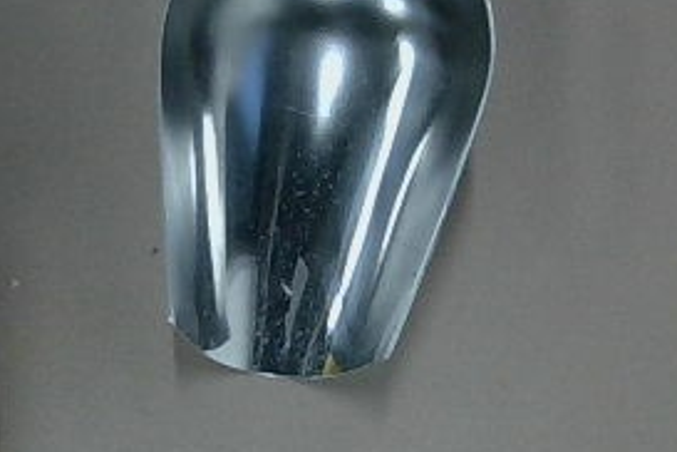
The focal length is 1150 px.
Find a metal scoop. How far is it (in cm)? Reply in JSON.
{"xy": [328, 13], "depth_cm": 33.6}
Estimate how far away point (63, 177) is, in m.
0.374
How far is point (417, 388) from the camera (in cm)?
37.7
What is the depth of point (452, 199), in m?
0.377
